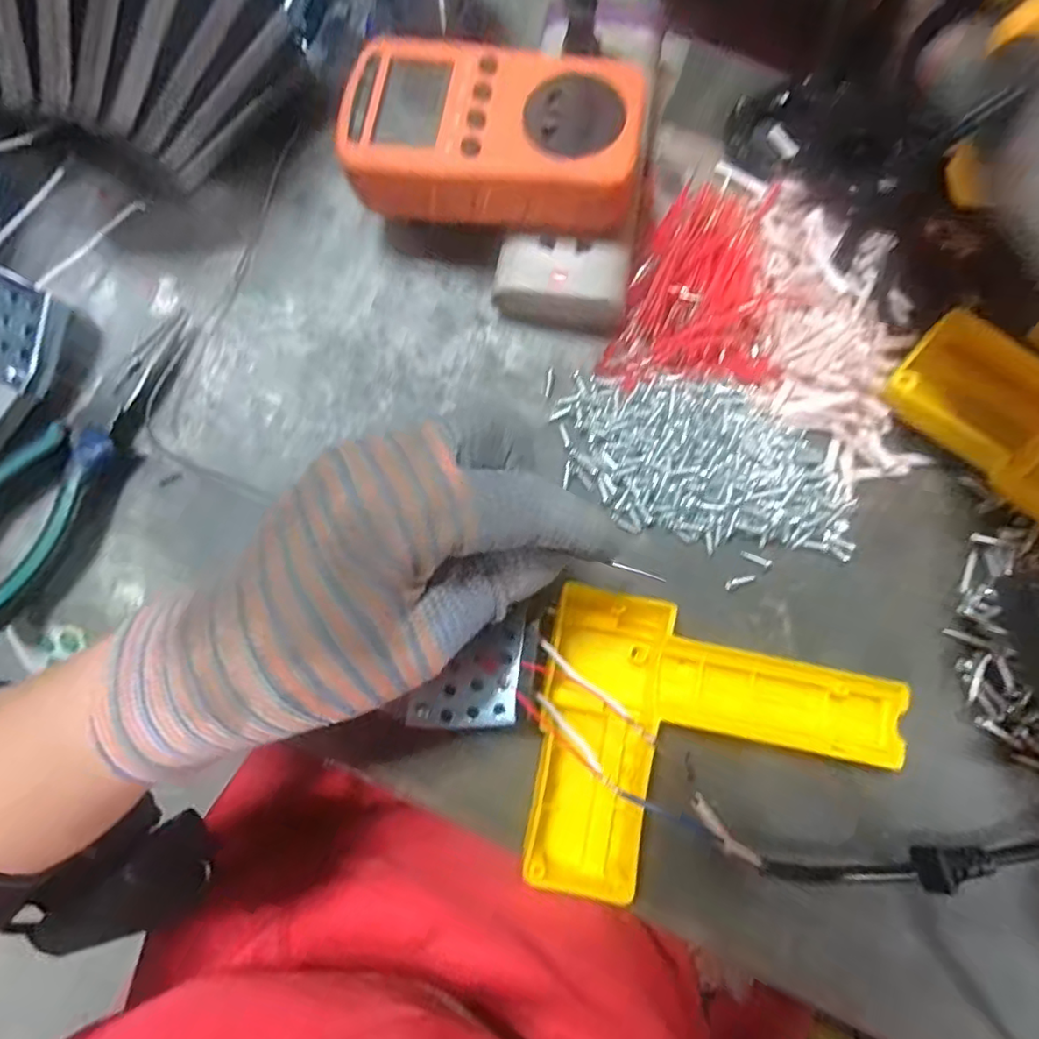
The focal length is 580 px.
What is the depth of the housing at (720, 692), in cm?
24.4
